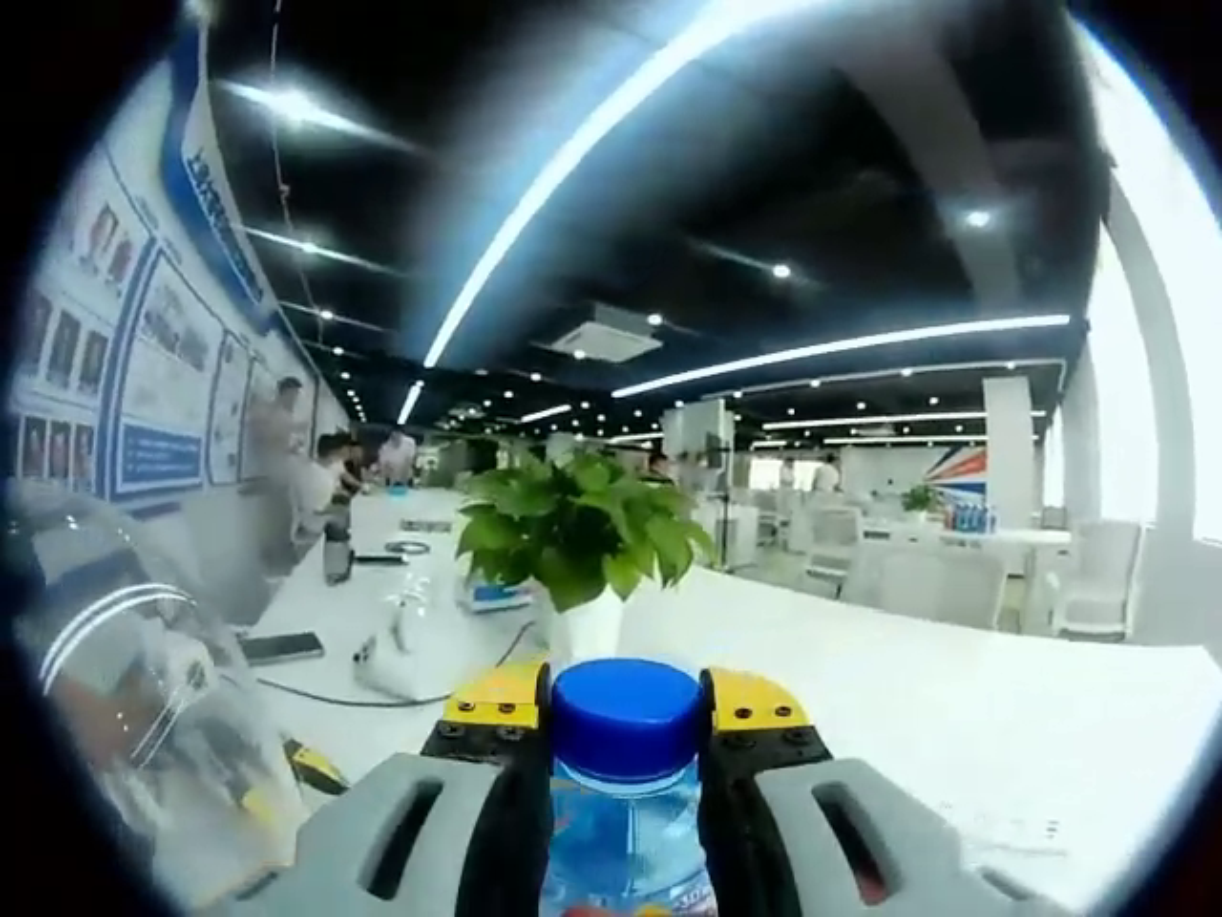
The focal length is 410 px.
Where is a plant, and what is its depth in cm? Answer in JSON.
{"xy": [579, 526], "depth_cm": 50.2}
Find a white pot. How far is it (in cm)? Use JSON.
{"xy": [583, 635], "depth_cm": 58.9}
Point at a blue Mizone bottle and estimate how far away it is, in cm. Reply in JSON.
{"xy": [625, 715], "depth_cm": 7.7}
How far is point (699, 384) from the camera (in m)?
4.870
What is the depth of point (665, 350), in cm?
432.9
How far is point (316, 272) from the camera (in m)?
2.663
